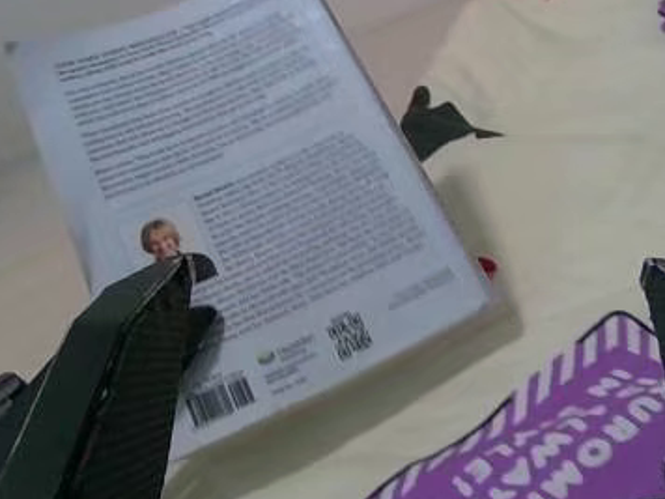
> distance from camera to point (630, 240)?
0.337 metres
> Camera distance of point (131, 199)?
0.347 metres
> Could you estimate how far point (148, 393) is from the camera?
0.089 metres
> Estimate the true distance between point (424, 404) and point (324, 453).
0.044 metres
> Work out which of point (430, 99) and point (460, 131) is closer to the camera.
Point (460, 131)
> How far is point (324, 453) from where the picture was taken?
0.310 metres
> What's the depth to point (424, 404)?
0.309 metres
